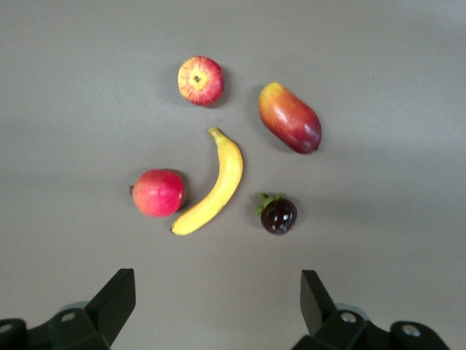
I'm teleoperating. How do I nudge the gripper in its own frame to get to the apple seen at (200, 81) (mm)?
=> 40 mm left; 179 mm up; 254 mm forward
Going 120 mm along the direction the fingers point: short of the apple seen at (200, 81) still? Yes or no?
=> Yes
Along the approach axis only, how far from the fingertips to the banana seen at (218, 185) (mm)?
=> 295 mm
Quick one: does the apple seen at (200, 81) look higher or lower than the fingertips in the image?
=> Higher
